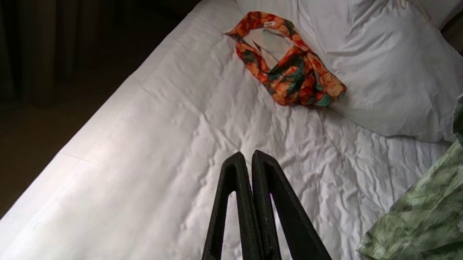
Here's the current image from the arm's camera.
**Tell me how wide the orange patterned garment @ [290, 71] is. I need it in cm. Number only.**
20.2

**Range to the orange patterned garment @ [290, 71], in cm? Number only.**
105.3

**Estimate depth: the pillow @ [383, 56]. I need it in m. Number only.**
1.064

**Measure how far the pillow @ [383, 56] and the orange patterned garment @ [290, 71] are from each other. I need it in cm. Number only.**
30.9

